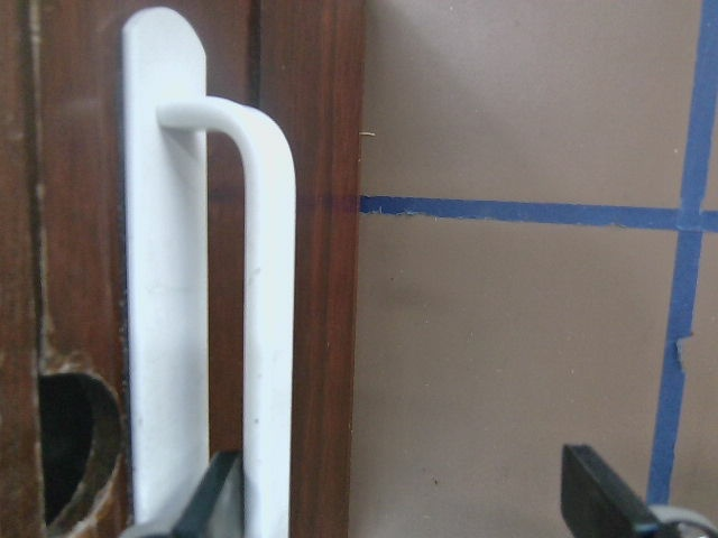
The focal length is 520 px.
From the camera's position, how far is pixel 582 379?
0.257 m

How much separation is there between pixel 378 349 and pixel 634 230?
143 millimetres

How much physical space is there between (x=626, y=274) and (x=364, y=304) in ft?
0.440

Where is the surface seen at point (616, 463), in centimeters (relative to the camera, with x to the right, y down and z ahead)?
(12.4, 9.8, 25.6)

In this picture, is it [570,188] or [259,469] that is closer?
[259,469]

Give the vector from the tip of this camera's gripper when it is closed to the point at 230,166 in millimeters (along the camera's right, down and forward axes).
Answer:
(-53, -91, 1)

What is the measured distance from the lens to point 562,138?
24.8 centimetres

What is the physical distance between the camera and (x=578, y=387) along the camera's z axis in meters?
0.258

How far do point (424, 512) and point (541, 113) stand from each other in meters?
0.223

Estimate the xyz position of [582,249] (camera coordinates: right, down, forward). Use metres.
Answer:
(0.105, -0.008, 0.250)

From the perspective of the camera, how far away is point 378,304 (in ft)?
0.948

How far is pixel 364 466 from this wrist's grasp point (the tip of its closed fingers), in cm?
15.4

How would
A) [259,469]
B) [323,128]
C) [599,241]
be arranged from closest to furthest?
[259,469] < [323,128] < [599,241]

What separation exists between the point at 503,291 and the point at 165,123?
18.8 cm

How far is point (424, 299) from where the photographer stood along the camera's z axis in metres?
0.279

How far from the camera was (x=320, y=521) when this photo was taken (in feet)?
0.846

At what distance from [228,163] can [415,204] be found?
0.134m

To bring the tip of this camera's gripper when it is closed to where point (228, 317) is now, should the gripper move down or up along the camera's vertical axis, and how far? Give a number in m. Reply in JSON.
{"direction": "up", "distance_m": 0.044}

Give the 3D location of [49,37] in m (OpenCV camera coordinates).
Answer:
(-0.064, -0.046, 0.104)

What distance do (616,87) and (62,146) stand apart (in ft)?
0.748

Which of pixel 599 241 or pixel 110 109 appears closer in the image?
pixel 110 109

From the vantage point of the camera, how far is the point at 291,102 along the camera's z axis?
0.647 ft

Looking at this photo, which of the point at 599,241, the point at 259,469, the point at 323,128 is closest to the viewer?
the point at 259,469

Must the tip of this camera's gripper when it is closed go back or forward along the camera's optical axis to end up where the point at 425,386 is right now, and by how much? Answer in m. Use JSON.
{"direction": "forward", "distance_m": 0.125}

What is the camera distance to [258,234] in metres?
0.123

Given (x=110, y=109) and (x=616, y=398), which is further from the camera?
(x=616, y=398)

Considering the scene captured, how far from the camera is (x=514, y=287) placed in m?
0.263
